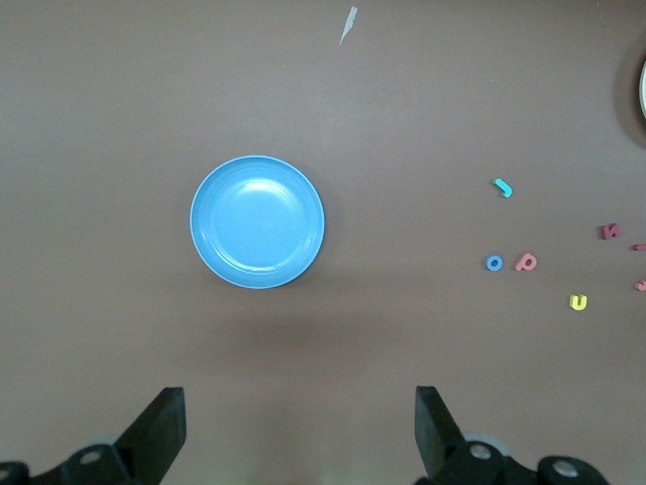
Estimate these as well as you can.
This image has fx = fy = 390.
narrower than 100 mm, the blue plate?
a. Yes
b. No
b.

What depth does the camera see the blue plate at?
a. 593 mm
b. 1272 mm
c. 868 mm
a.

